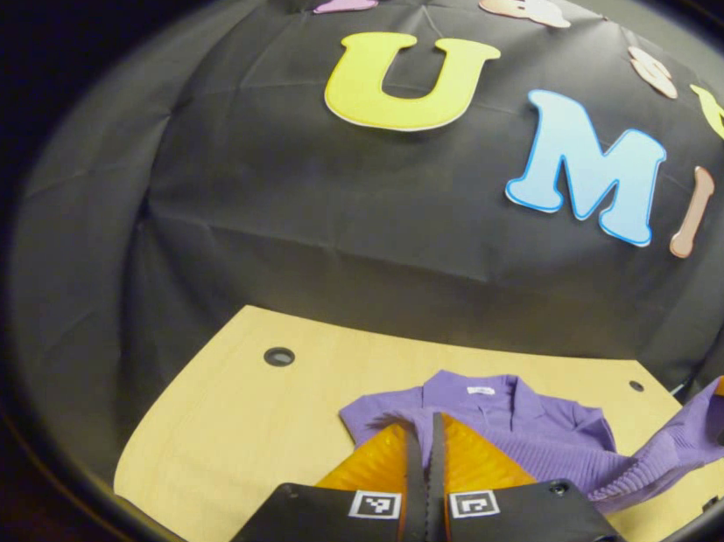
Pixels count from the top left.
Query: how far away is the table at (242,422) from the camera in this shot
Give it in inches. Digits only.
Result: 12.9
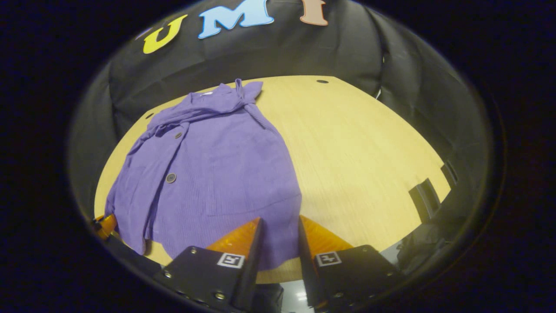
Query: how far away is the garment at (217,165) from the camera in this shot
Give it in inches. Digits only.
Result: 7.6
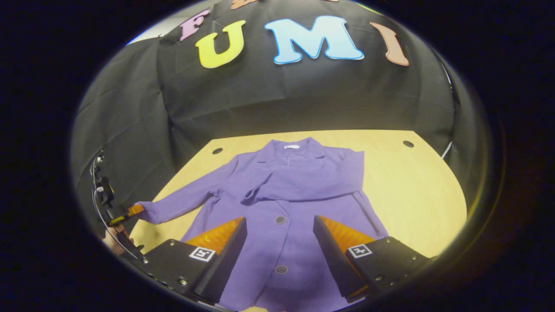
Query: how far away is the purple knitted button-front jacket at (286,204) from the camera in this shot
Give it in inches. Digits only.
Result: 10.8
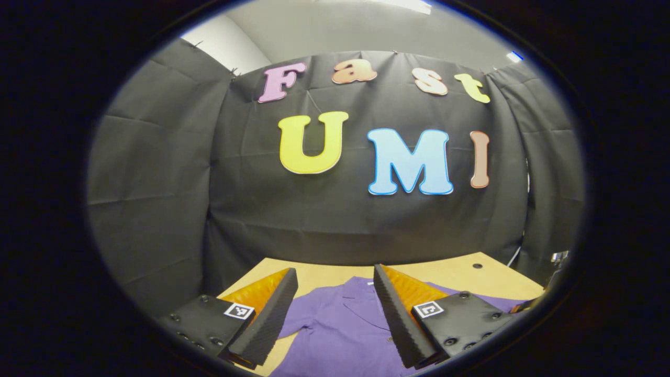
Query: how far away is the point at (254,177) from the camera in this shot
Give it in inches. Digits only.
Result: 31.1
